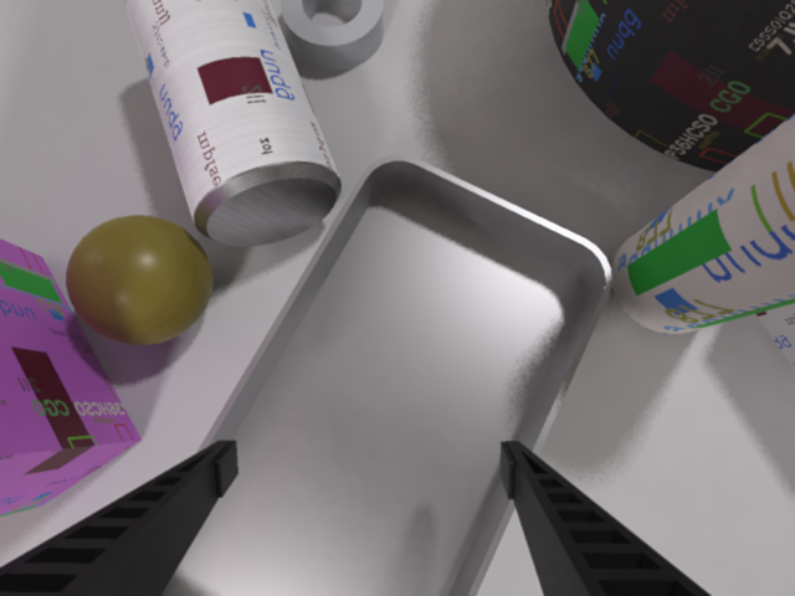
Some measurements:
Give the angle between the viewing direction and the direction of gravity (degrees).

13°

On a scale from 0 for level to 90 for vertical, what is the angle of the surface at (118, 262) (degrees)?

9°

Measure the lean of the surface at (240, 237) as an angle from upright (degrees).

0°

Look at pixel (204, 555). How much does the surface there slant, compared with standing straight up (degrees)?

90°

